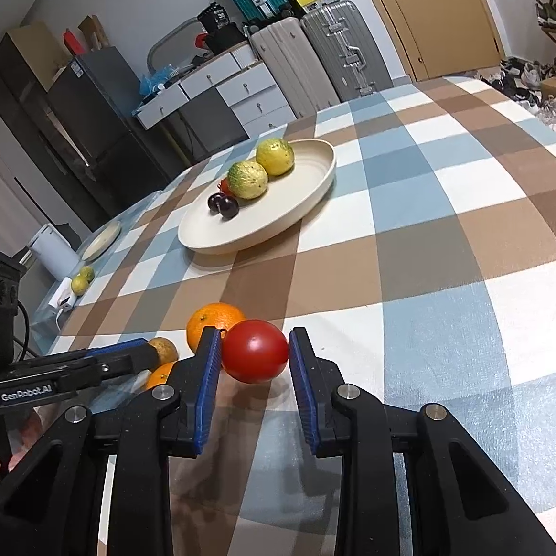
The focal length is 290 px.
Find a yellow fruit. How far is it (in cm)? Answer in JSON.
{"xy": [166, 349], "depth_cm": 20.8}
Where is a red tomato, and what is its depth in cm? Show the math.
Pixel: (254, 349)
Edge pixels: (254, 319), (254, 383)
Size in the image = 383 - 319 = 64 px
Actual size: about 2.8 cm
Depth = focal length * actual size / size in the image = 290 * 2.8 / 64 = 12.7 cm
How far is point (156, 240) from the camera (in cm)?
43.1
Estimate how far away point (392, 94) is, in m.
0.399
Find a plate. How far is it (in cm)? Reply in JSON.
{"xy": [105, 238], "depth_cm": 97.7}
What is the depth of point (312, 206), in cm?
24.6
